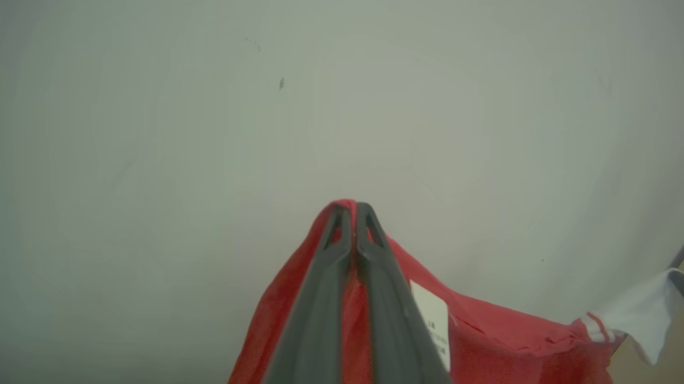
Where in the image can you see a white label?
[430,314]

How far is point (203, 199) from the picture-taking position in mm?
245

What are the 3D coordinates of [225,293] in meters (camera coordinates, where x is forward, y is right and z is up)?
(0.284, -0.130, -0.100)

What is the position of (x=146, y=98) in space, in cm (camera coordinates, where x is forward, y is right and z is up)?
(20.5, -16.1, 8.6)

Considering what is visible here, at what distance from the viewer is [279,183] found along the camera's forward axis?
0.876 feet

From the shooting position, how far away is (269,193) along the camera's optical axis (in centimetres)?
26.6

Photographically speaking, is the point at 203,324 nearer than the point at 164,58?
No

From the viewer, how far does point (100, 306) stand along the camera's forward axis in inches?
9.43

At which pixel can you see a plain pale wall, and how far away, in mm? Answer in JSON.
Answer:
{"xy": [214, 106], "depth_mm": 225}

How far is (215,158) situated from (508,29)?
376 mm

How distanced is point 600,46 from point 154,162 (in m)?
0.631

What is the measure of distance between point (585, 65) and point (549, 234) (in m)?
0.297

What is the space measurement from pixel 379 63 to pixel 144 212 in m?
0.270

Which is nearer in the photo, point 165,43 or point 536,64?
point 165,43

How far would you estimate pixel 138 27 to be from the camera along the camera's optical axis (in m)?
0.188

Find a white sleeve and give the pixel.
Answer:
[641, 309]

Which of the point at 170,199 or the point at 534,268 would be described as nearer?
the point at 170,199

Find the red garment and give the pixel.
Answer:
[507,341]

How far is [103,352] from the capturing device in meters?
0.254

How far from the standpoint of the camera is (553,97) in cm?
37.5

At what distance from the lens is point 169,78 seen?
0.676 feet
